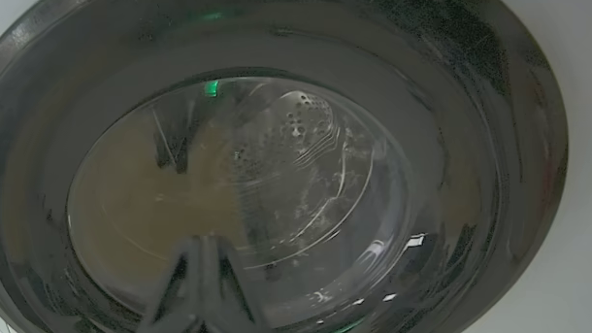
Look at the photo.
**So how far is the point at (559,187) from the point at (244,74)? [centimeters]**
~27.9 centimeters.

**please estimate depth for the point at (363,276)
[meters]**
~0.509 meters.

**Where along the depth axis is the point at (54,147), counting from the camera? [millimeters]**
~322 millimeters.

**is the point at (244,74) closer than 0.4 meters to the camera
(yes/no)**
Yes.

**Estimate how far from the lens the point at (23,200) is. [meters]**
~0.339 meters.

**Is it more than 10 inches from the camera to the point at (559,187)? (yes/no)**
Yes.

